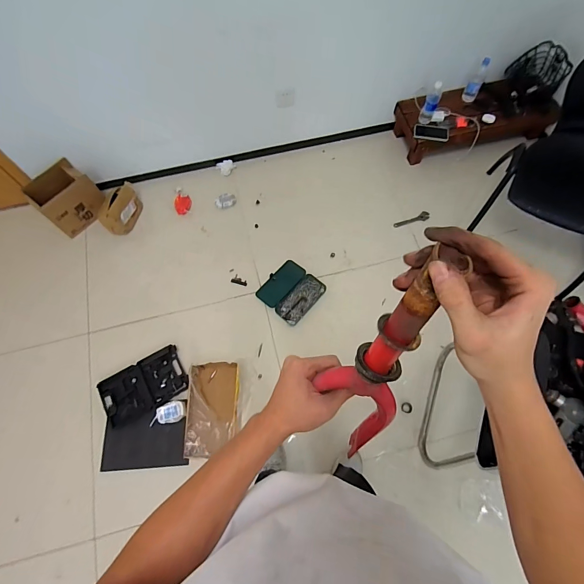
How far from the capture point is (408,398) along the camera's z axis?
1.427 metres

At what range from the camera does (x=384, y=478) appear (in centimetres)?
131.5

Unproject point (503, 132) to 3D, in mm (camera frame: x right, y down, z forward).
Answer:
(1068, -807, 1732)

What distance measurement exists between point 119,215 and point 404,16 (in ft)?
5.623

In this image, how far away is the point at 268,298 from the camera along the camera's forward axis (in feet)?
5.199

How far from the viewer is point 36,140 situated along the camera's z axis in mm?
1592

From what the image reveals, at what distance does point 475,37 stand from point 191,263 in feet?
5.766

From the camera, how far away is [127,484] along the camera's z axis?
134.7cm

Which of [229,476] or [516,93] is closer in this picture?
[229,476]

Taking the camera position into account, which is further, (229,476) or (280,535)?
(229,476)

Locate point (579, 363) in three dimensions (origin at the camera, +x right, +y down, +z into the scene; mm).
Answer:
(799, 198, 952)

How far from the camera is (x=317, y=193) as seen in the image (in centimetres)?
191.4

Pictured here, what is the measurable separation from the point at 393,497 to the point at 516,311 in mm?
1246

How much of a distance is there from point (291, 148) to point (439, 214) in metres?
0.906

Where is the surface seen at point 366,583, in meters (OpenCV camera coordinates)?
(0.063, 0.246, 0.289)

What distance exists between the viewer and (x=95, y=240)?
170.0 centimetres

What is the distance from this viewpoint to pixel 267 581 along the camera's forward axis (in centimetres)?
25.5

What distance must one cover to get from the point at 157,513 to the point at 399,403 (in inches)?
48.82

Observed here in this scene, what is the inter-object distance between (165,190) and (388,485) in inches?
66.78

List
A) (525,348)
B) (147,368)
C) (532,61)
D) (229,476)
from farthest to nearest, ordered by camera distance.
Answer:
(532,61)
(147,368)
(229,476)
(525,348)

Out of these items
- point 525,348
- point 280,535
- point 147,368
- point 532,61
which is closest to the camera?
point 525,348

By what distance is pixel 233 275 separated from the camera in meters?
1.635
